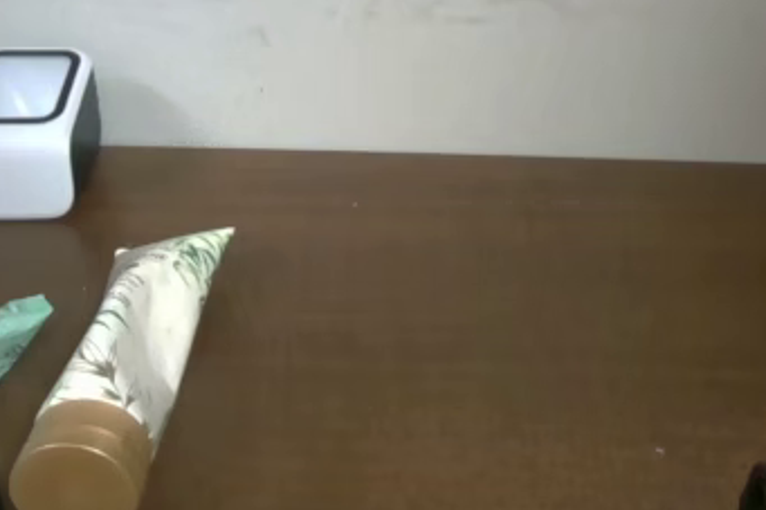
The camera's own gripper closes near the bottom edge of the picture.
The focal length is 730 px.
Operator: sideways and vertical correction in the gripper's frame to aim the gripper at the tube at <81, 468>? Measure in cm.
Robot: 10.5 centimetres left / 12.0 centimetres down
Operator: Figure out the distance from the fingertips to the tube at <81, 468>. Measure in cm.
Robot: around 20.9 centimetres
